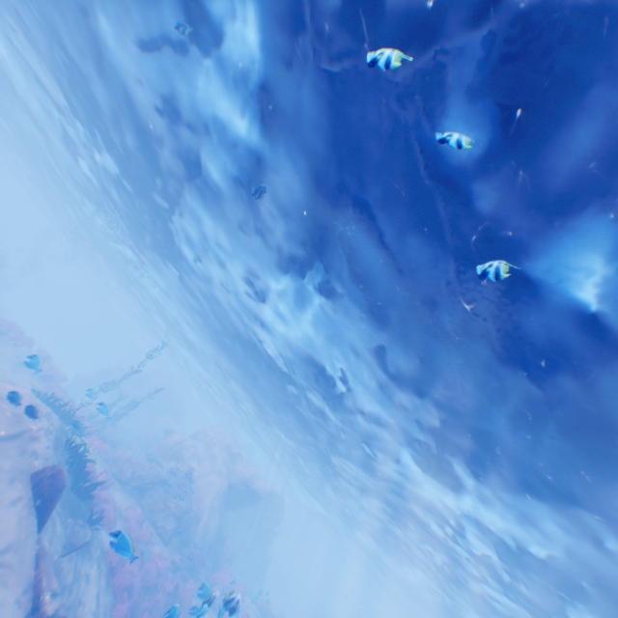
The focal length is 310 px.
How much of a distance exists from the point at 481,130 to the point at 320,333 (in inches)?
383

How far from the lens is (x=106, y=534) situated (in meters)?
13.8

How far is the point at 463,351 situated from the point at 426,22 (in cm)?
763

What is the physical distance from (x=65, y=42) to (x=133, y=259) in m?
17.7

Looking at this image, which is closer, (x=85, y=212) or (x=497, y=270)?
(x=497, y=270)

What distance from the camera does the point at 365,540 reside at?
111 feet

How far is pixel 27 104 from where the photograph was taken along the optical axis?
22828 millimetres

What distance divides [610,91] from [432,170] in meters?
2.79

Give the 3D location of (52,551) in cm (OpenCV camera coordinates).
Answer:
(-791, 750, 954)

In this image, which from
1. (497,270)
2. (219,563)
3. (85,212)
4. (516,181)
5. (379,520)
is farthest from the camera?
(85,212)

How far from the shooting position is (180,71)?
10039 mm

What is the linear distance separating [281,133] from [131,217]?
17945 mm

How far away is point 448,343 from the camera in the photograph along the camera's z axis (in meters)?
9.21

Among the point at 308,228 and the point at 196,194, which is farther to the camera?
the point at 196,194

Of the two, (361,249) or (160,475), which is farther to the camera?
(160,475)

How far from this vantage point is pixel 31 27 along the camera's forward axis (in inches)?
597

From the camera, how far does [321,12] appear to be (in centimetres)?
628

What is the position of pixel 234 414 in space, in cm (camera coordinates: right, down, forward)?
(-1041, 1471, 4300)

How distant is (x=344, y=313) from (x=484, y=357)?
491cm

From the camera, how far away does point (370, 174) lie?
302 inches

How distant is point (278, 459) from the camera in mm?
40219

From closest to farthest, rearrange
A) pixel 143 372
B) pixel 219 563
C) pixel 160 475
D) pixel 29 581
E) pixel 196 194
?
1. pixel 29 581
2. pixel 196 194
3. pixel 160 475
4. pixel 219 563
5. pixel 143 372

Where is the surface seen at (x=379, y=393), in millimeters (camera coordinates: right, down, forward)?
(3080, 3717, 13594)
